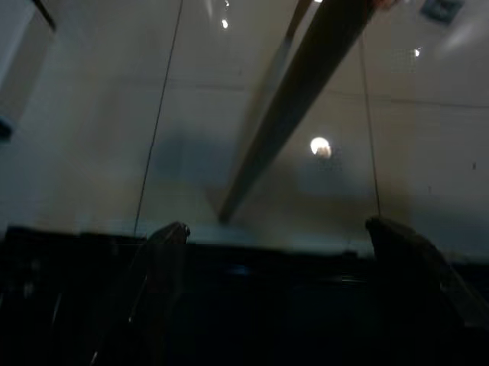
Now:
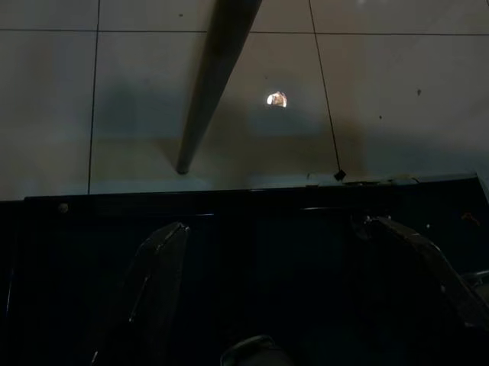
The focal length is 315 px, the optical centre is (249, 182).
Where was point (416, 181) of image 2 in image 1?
[467, 260]
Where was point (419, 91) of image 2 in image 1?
[473, 165]
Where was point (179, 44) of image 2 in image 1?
[236, 99]
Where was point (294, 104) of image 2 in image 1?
[341, 165]
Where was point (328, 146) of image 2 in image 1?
[371, 212]
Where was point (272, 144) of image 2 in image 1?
[314, 203]
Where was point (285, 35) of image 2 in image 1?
[338, 98]
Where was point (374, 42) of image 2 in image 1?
[428, 111]
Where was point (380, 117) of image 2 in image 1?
[429, 187]
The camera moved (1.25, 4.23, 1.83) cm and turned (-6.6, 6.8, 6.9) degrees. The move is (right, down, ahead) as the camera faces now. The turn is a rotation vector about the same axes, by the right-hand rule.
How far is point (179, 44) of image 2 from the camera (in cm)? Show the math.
Same point in image 1: (236, 99)
Lens distortion: small
Without the rotation = (236, 99) rotated by (6.6, -6.8, -6.9) degrees = (184, 62)
Parallax in y = 62 - 44 = 18 px
Pixels from centre = 62 - 182 = -120 px
Depth = (focal length · move down - pixels from centre · move ahead) / parallax = (315 · 4.23 - (-120) · 1.83) / 18 = (1332.45 - (-219.6)) / 18 = 1552.05 / 18 = 86.2 cm
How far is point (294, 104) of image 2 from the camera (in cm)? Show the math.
Same point in image 1: (341, 165)
Lens distortion: small
Without the rotation = (341, 165) rotated by (6.6, -6.8, -6.9) degrees = (298, 121)
Parallax in y = 121 - 104 = 17 px
Pixels from centre = 121 - 182 = -61 px
Depth = (focal length · move down - pixels from centre · move ahead) / parallax = (315 · 4.23 - (-61) · 1.83) / 17 = (1332.45 - (-111.63)) / 17 = 1444.08 / 17 = 84.9 cm
